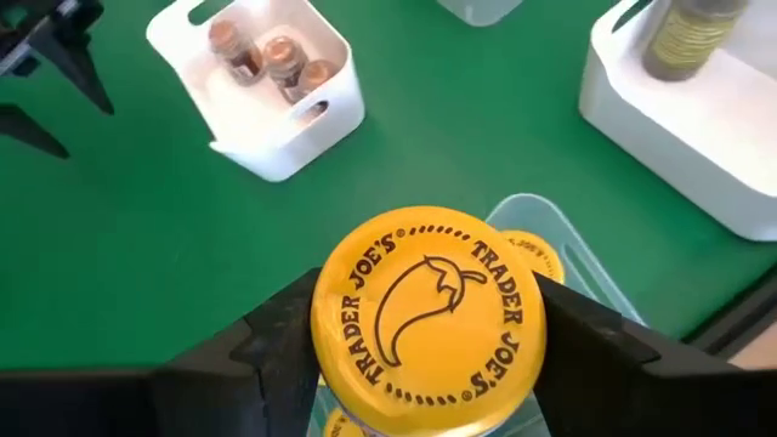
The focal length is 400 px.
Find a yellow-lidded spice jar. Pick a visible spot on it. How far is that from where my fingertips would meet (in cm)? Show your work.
Where the fingertips would meet: pixel (425, 286), depth ≈ 10.9 cm
Yellow-lidded spice jar: pixel (427, 318), depth ≈ 8.0 cm
Ahead = object depth - fingertip depth = 8.0 - 10.9 = -2.9 cm
Right of the fingertips ≈ -0.2 cm
Down from the fingertips ≈ 0.2 cm
Straight-line distance = sqrt(ahead^2 + right^2 + down^2) = sqrt((-2.9)^2 + (-0.2)^2 + 0.2^2) = 2.9 cm
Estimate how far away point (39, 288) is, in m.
0.408
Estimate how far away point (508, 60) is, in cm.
38.0
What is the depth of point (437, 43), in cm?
40.4
